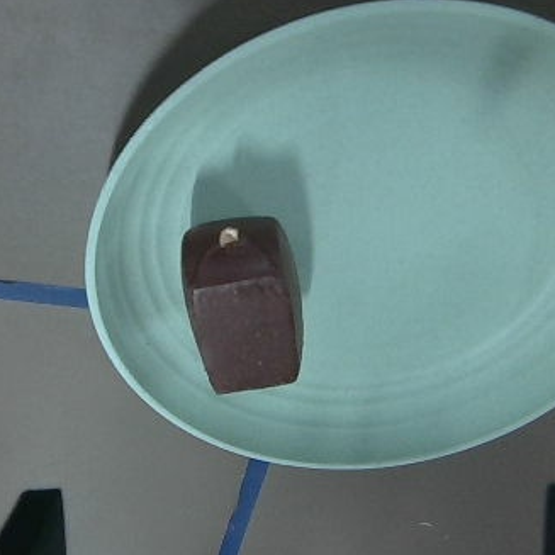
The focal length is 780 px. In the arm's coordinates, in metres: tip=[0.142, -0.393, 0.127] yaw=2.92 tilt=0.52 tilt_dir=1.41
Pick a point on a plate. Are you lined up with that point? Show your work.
Plate: at (465, 170)
Going straight down, the gripper lands at: (262, 175)
Offset right in the image ≈ 0.069 m
Offset up in the image ≈ 0.000 m
Image right, in the arm's axes = (cos(yaw), sin(yaw)) = (cos(2.92), sin(2.92)) = (-0.976, 0.220)
Image up, in the arm's axes = (-sin(yaw), cos(yaw)) = (-0.220, -0.976)
Move = offset right * image right + offset up * image up = 0.069 * (-0.976, 0.220) + 0.000 * (-0.220, -0.976) = (-0.067, 0.015) m
New position = tip + move = (0.142, -0.393) + (-0.067, 0.015) = (0.075, -0.378) m
Distance to move = sqrt((-0.067)^2 + 0.015^2) = 0.069 m
Lined up (within 0.02 m)? 0.069 >= 0.02, so no
